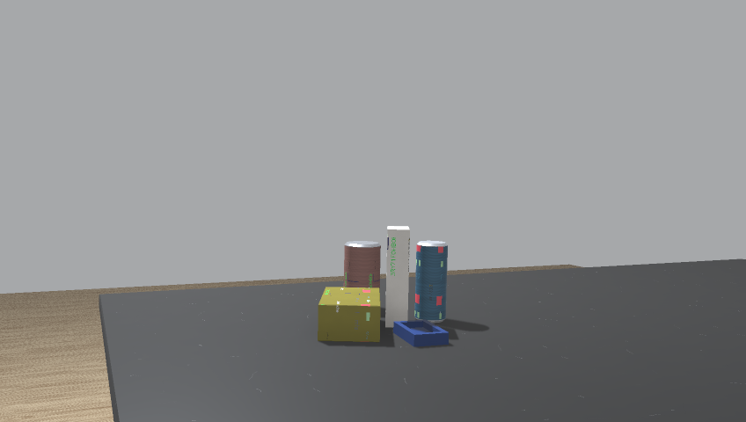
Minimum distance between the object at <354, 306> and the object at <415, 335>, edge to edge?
about 0.02 m
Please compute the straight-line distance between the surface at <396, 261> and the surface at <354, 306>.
about 0.12 m
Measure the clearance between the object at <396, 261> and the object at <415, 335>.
about 0.02 m
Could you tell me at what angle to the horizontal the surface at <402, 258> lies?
about 90 degrees
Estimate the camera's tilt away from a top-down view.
about 87 degrees
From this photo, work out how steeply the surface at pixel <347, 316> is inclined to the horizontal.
about 90 degrees
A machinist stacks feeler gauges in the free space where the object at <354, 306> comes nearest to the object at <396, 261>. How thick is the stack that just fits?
about 0.01 m
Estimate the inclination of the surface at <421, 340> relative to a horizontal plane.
about 90 degrees
